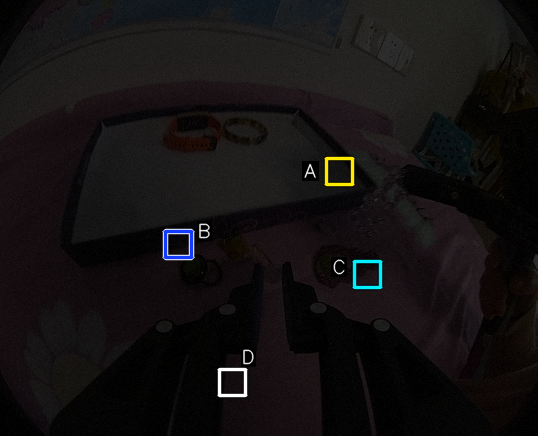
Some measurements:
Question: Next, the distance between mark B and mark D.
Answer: 10.2cm

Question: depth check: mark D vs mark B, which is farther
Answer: mark B

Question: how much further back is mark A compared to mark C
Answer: 8.6cm

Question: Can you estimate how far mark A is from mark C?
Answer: 14.1cm

